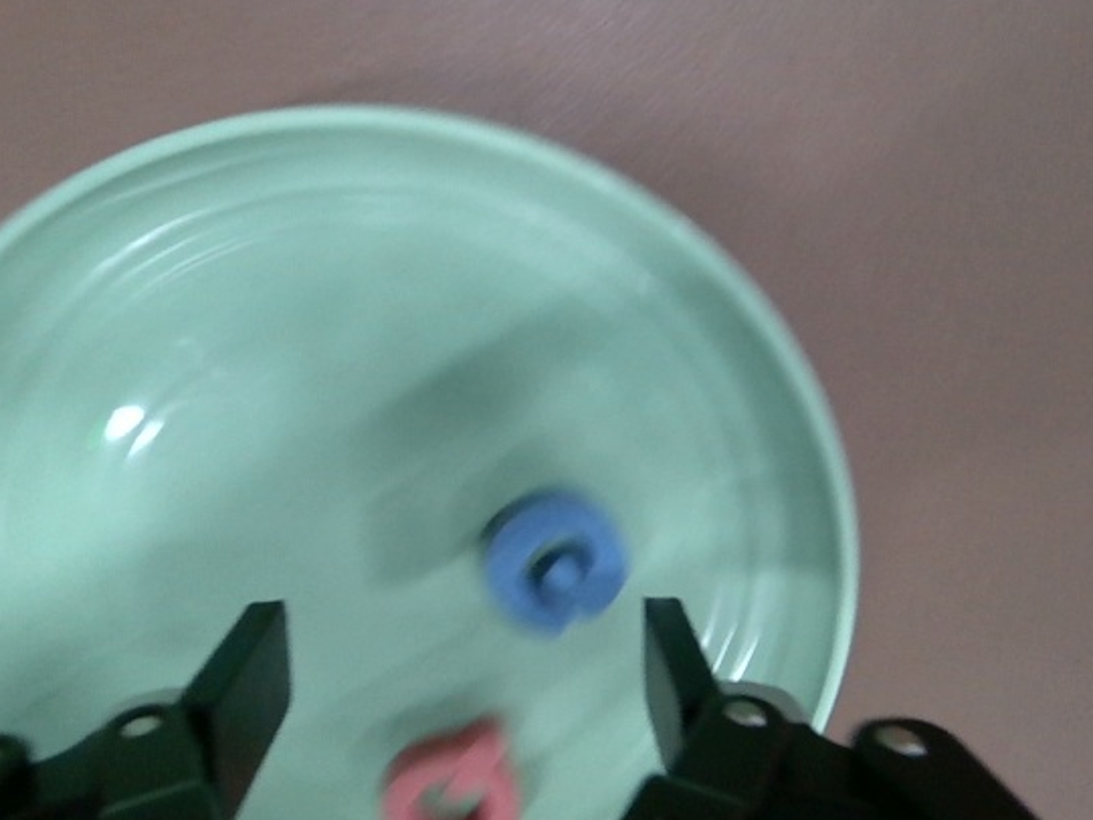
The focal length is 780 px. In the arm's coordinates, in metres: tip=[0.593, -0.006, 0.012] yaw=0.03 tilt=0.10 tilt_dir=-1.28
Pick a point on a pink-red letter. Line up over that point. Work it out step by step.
Pink-red letter: at (447, 776)
Going straight down, the gripper lands at: (466, 590)
Gap right in the picture ~ -0.005 m
Gap up in the picture ~ -0.047 m
Picture right, in the arm's axes = (cos(yaw), sin(yaw)) = (cos(0.03), sin(0.03)) = (1.000, 0.030)
Picture up, in the arm's axes = (-sin(yaw), cos(yaw)) = (-0.030, 1.000)
Move = gap right * picture right + gap up * picture up = -0.005 * (1.000, 0.030) + (-0.047) * (-0.030, 1.000) = (-0.004, -0.047) m
Goal = tip + move = (0.593, -0.006) + (-0.004, -0.047) = (0.589, -0.053) m
Distance to move = sqrt((-0.004)**2 + (-0.047)**2) = 0.047 m
Lined up before moving (within 0.02 m)? 0.047 >= 0.02, so no
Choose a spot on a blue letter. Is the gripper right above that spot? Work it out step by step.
Blue letter: at (554, 564)
Going straight down, the gripper lands at: (466, 590)
Gap right in the picture ~ 0.020 m
Gap up in the picture ~ 0.008 m
Picture right, in the arm's axes = (cos(yaw), sin(yaw)) = (cos(0.03), sin(0.03)) = (1.000, 0.030)
Picture up, in the arm's axes = (-sin(yaw), cos(yaw)) = (-0.030, 1.000)
Move = gap right * picture right + gap up * picture up = 0.020 * (1.000, 0.030) + 0.008 * (-0.030, 1.000) = (0.020, 0.009) m
Goal = tip + move = (0.593, -0.006) + (0.020, 0.009) = (0.613, 0.003) m
Distance to move = sqrt(0.020**2 + 0.009**2) = 0.022 m
Lined up (within 0.02 m)? 0.022 >= 0.02, so no
